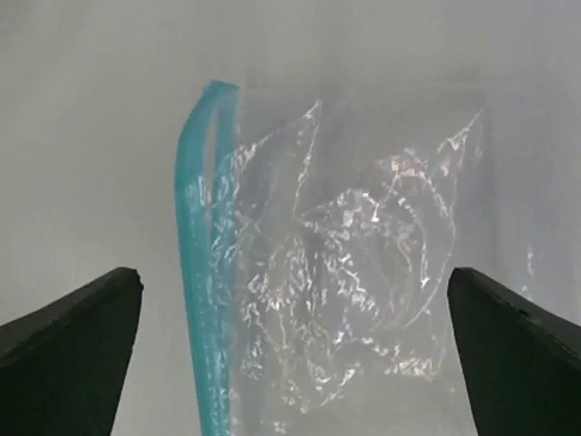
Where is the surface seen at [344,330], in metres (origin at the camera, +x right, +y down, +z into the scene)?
(0.031, 0.064, 0.316)

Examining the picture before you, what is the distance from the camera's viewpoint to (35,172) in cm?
34.6

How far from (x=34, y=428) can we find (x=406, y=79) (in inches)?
10.95

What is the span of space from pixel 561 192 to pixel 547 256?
3.7 centimetres

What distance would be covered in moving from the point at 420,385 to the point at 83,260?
0.212m

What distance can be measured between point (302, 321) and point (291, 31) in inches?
6.78

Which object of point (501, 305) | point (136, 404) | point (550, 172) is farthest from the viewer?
point (136, 404)

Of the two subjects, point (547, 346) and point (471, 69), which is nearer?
point (547, 346)

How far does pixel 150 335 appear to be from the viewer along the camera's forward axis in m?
0.330

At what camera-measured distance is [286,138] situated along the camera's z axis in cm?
32.7

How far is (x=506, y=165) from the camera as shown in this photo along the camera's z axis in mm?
311

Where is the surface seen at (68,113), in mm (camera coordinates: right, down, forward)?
(-138, -65, 346)

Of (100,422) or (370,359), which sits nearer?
(100,422)

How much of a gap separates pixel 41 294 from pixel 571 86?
1.106 ft

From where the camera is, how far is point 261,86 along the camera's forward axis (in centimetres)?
33.1

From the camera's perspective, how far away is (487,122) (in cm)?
31.4

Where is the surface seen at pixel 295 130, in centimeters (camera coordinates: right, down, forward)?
(0.3, -5.2, 32.7)

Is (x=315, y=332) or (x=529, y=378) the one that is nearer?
(x=529, y=378)

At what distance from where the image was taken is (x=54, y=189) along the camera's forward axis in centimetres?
34.3

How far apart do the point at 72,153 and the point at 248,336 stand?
0.156 metres

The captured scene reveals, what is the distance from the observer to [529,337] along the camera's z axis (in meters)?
0.099

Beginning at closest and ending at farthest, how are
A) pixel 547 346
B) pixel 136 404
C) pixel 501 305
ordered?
pixel 547 346
pixel 501 305
pixel 136 404

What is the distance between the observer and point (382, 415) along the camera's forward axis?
0.311 meters
